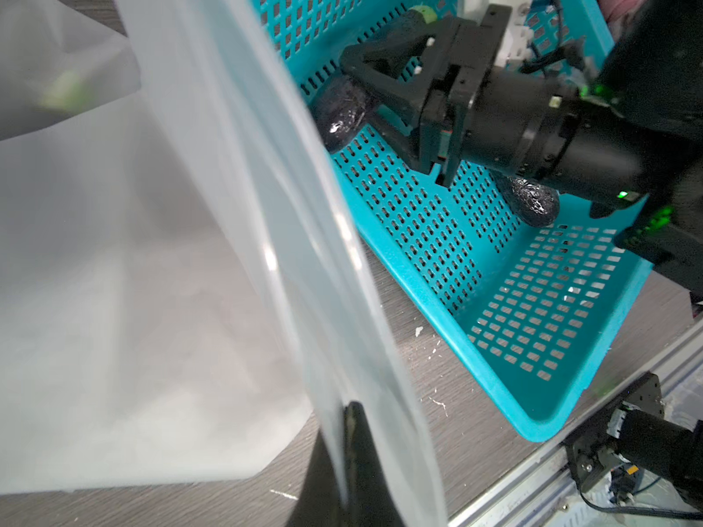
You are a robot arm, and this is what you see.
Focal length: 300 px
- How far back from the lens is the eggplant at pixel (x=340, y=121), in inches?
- 8.3 inches
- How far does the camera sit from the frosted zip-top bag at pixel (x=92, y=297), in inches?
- 7.1 inches
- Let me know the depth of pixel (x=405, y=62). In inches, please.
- 8.2 inches
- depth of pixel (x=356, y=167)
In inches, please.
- 10.4 inches
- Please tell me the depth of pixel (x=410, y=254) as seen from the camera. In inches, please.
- 11.4 inches
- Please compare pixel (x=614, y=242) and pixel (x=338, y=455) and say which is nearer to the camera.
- pixel (x=338, y=455)
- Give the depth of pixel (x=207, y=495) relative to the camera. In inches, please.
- 8.9 inches
